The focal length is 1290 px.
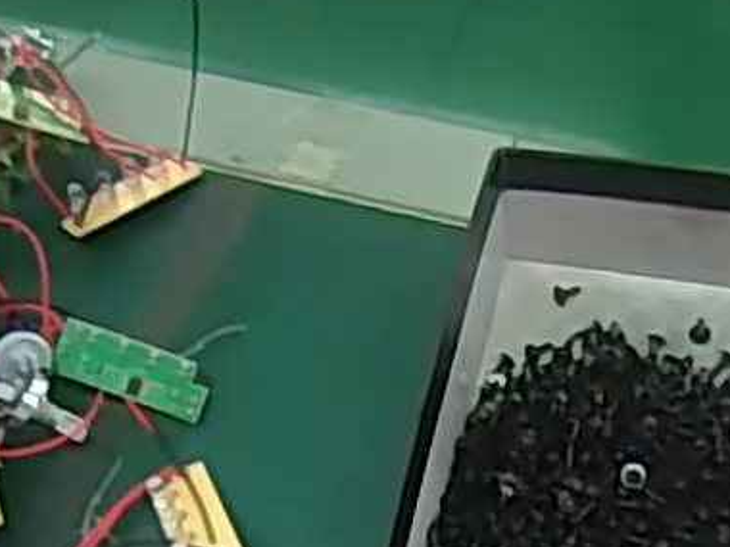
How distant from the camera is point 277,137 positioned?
461mm

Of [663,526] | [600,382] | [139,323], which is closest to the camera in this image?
[663,526]

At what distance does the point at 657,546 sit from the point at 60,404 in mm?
177

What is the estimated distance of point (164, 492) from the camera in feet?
1.22

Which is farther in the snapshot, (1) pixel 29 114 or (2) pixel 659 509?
(1) pixel 29 114

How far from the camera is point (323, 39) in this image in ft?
2.94

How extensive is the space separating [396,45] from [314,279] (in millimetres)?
506

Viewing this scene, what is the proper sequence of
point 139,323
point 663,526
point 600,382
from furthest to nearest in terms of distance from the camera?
point 139,323 → point 600,382 → point 663,526

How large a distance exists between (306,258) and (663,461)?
14.0 centimetres

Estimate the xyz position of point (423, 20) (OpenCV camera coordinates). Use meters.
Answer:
(0.041, -0.173, 0.890)

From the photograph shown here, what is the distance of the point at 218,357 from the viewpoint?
0.41 m

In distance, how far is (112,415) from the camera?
39.4cm

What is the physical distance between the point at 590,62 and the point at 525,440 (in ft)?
1.88

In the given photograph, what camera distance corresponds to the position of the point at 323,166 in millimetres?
451

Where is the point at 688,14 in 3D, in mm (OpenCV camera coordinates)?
(218, -175, 859)

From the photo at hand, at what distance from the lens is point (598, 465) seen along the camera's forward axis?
356 mm

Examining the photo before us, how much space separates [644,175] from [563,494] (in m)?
0.10

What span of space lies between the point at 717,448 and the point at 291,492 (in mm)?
124

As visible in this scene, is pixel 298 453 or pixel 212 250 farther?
pixel 212 250

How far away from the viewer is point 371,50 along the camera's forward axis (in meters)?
0.90

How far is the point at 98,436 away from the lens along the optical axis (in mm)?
390

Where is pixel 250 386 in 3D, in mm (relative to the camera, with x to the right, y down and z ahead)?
(-35, 35, 400)
